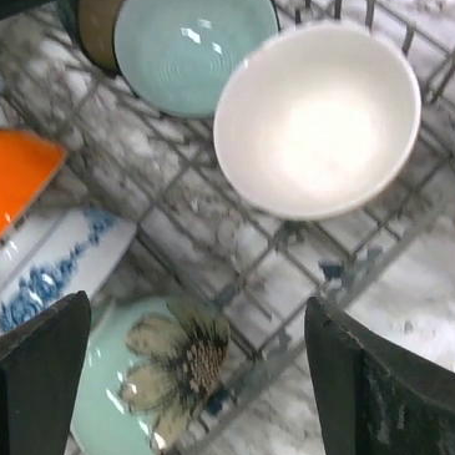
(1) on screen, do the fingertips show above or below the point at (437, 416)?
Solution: Above.
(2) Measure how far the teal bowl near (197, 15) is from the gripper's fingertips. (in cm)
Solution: 28.0 centimeters.
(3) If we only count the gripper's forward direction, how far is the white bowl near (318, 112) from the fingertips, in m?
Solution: 0.193 meters.
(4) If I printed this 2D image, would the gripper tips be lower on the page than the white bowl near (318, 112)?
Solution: Yes.
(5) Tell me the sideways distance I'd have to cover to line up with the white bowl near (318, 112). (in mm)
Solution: 77 millimeters right.
